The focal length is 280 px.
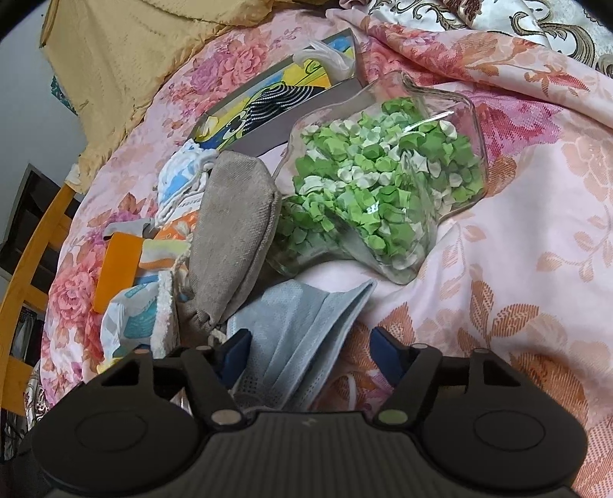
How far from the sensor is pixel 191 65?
606 millimetres

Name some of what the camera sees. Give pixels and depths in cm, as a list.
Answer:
- blue face mask [302,325]: 14.2 cm

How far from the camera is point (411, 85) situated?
0.151 metres

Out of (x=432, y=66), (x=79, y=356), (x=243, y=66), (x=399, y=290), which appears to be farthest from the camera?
(x=243, y=66)

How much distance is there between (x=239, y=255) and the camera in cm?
15.4

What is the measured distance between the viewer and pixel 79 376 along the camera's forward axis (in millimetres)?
271

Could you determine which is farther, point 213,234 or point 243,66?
point 243,66

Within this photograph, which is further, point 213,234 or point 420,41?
point 420,41

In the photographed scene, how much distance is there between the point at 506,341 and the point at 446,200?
0.091m

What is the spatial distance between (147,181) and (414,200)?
1.664ft

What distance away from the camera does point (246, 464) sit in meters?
0.041

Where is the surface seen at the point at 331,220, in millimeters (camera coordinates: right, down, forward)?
(13, -27, 167)

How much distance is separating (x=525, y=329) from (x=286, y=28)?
751 mm

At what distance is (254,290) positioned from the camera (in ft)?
0.585

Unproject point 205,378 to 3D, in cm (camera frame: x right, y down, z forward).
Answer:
(-2.9, 3.2, 7.1)

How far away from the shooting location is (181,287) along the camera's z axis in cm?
20.1

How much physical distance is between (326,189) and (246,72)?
0.575 m

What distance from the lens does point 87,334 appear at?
0.280 meters
